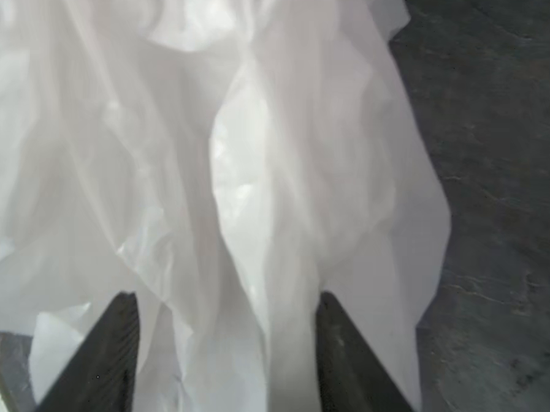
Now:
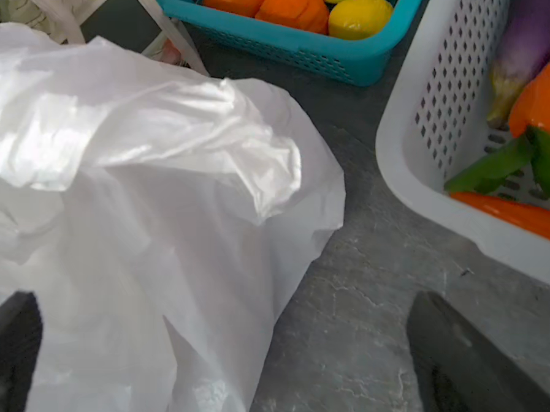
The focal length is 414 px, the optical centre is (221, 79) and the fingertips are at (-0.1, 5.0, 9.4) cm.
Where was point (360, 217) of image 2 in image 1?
[480, 100]
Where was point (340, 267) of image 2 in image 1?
[451, 154]
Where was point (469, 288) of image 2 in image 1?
out of view
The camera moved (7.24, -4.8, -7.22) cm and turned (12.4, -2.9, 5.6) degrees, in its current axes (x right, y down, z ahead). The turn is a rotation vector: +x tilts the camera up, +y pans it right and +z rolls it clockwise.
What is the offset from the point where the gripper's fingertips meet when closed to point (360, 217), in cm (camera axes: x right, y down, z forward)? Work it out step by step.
Match in image 1: (480, 100)
Lens distortion: small
With the camera's turn undone = (480, 100) rotated by (-12.4, 2.9, -5.6) degrees = (524, 166)
Disparity in x = 524 − 360 = 164 px
Pixels from centre = 524 − 221 = 303 px
Depth = (focal length × move right − pixels from centre × move ahead) / disparity = (414 × 7.24 − 303 × (-7.22)) / 164 = (2997.36 − (-2187.66)) / 164 = 5185.02 / 164 = 31.6 cm
Right of the camera ≈ 10.6 cm
Down from the camera ≈ 9.8 cm
From the fingertips = (right, down, depth) − fingertips = (10.6, 9.8, 31.6) − (-0.1, 5.0, 9.4) = (10.7, 4.8, 22.2) cm
Would the fingertips close on that exact spot? no
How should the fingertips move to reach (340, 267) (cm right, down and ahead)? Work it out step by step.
Match in image 1: (451, 154)
Lens distortion: small
With the camera's turn undone = (451, 154) rotated by (-12.4, 2.9, -5.6) degrees = (506, 229)
Disparity in x = 506 − 340 = 166 px
Pixels from centre = 506 − 221 = 285 px
Depth = (focal length × move right − pixels from centre × move ahead) / disparity = (414 × 7.24 − 285 × (-7.22)) / 166 = (2997.36 − (-2057.7)) / 166 = 5055.06 / 166 = 30.5 cm
Right of the camera ≈ 8.8 cm
Down from the camera ≈ 13.0 cm
From the fingertips = (right, down, depth) − fingertips = (8.8, 13.0, 30.5) − (-0.1, 5.0, 9.4) = (8.9, 8.0, 21.1) cm
Would the fingertips close on that exact spot? no
